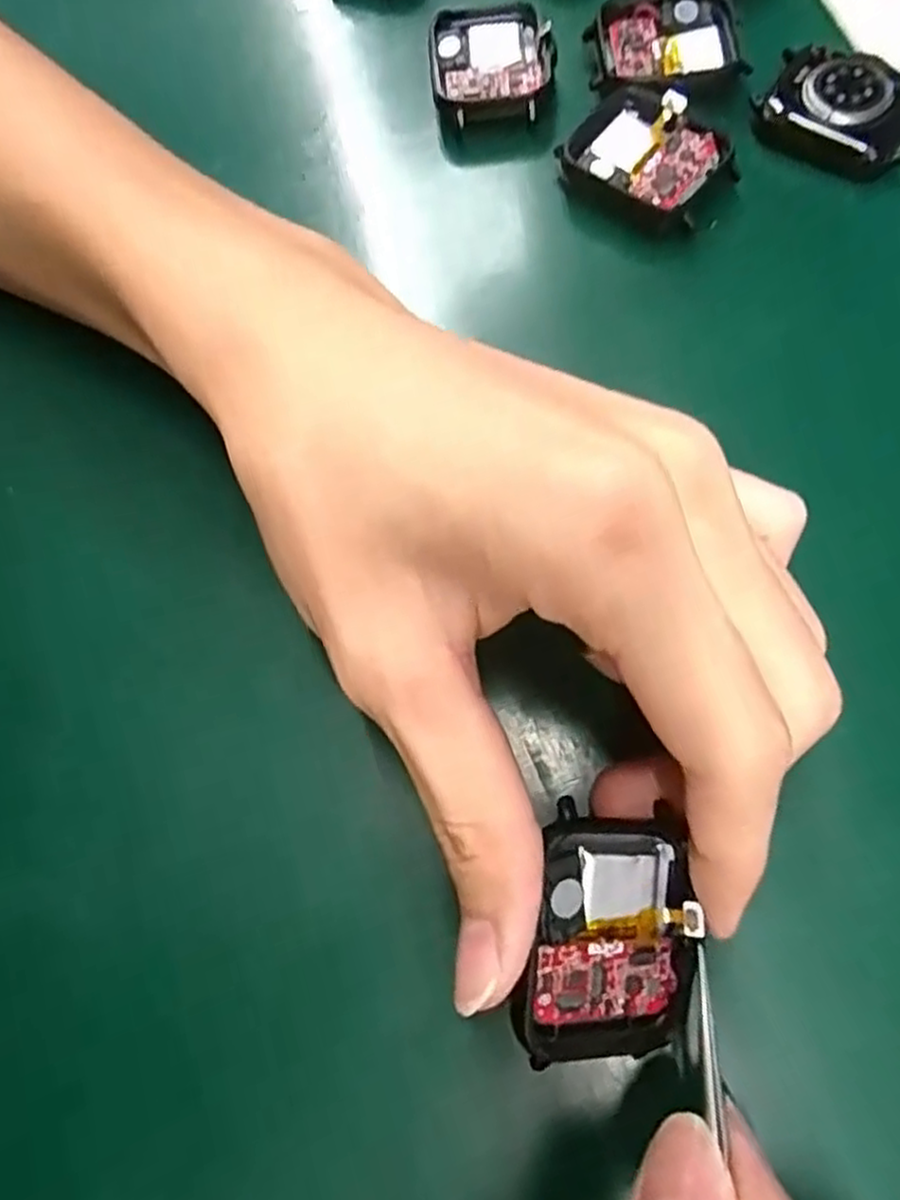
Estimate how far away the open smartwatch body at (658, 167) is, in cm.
20.8
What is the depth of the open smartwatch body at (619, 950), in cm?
14.2
